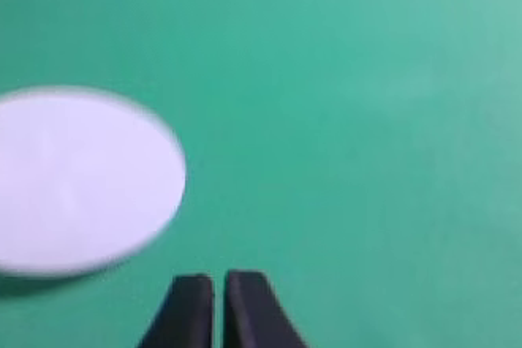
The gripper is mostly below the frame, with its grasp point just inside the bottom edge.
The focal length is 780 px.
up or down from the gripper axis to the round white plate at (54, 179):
down
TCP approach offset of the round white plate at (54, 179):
21.1 cm
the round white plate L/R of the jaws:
left
